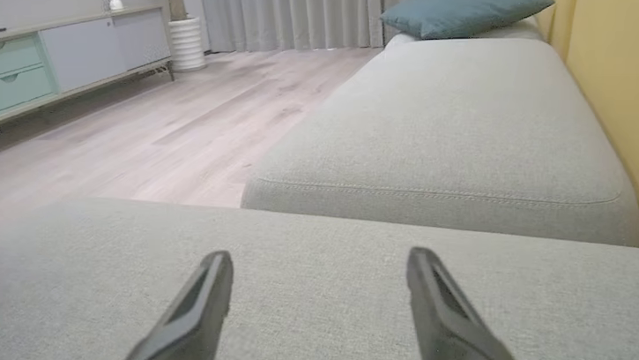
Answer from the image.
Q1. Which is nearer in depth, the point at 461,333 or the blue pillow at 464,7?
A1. the point at 461,333

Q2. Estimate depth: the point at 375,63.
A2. approx. 4.2ft

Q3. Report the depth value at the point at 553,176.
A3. approx. 1.9ft

